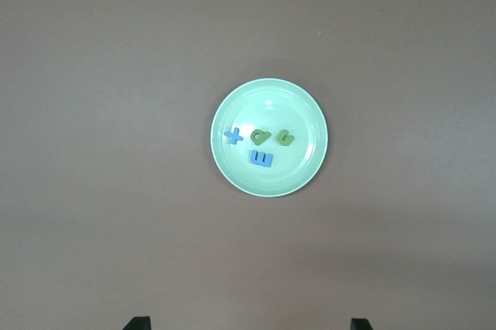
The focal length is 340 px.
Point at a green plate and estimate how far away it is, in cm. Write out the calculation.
Position in the image: (270, 180)
Edges: (243, 190), (295, 85)
Size in pixels = √((295 − 243)² + (190 − 85)²) = 117 px
Actual size ≈ 19.9 cm
Distance from the camera = focal length × actual size ÷ size in pixels = 340 × 19.9 ÷ 117 = 57.8 cm
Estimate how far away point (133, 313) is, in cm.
65.1
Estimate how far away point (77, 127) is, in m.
0.598
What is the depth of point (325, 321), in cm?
65.1
